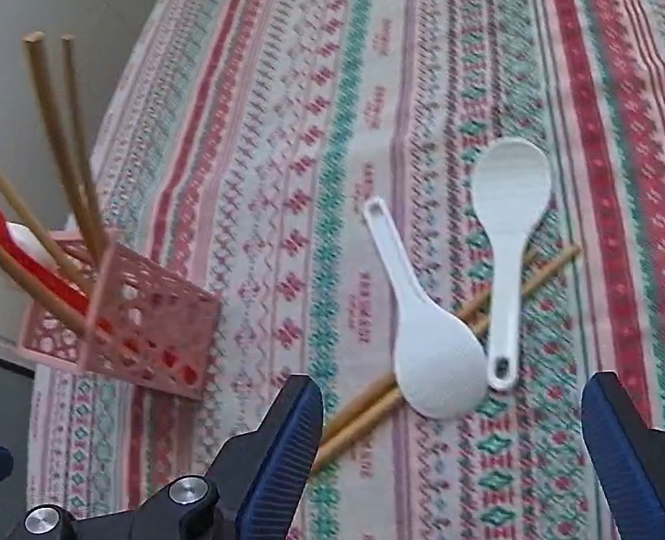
Would you say the spot at (242, 421) or the spot at (510, 291) is farther from the camera? The spot at (242, 421), by depth.
Report the depth value at the spot at (131, 35). Measure in m. Roughly 0.814 m from the viewpoint.
The spot at (464, 268) and the spot at (619, 400): which is further from the camera? The spot at (464, 268) is the more distant one.
The spot at (155, 167) — depth, in m? Roughly 0.449 m from the viewpoint.
please estimate depth for the spot at (594, 329)
Measure in m. It's 0.235 m away.
How far is the spot at (510, 291) away from the spot at (594, 329), in m? ~0.046 m
